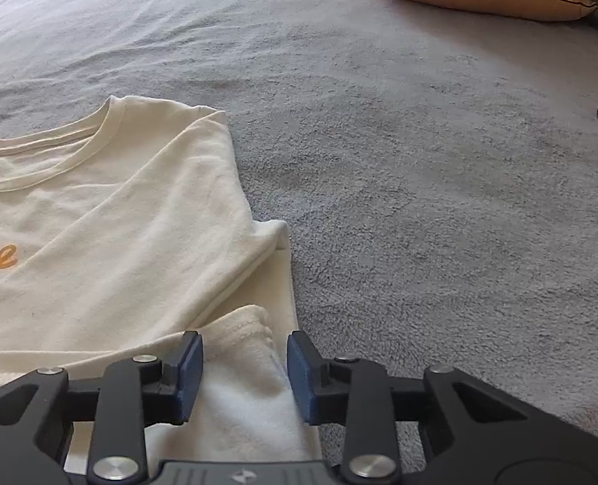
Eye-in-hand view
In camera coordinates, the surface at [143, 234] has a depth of 8.4 in.
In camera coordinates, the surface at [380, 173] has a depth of 10.3 in.
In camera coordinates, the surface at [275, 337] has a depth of 6.1 in.
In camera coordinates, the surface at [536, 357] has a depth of 6.5 in.
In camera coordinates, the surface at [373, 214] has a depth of 9.2 in.
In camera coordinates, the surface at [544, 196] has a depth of 9.7 in.
